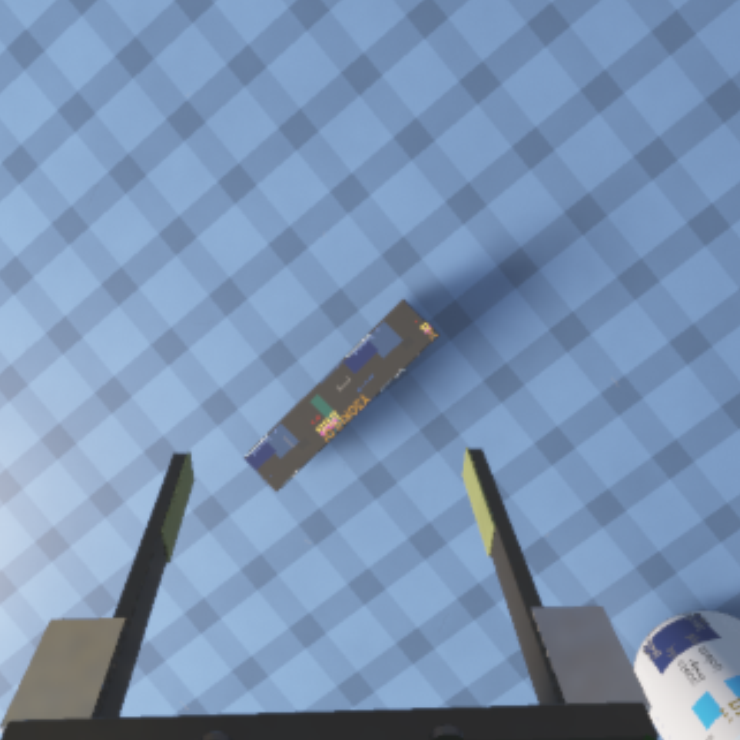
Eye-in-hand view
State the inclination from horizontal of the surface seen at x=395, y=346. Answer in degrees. 0°
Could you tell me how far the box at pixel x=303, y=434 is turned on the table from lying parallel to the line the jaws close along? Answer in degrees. 45°
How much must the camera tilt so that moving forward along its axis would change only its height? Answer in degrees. 8°
